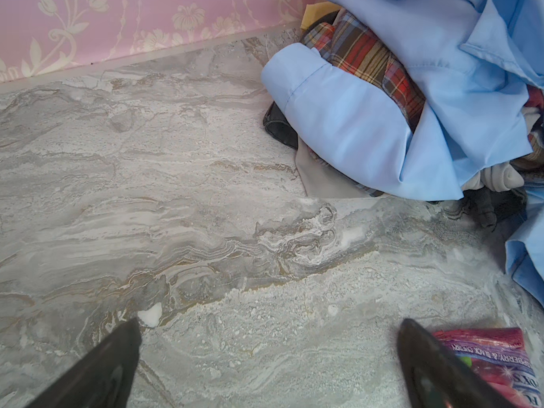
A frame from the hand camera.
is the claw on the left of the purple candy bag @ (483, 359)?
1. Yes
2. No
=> 1
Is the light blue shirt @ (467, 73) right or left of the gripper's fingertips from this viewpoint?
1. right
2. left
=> 1
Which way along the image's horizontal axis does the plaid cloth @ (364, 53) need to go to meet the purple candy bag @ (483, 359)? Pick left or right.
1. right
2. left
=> 1
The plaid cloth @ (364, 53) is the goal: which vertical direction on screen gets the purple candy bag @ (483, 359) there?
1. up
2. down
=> 1
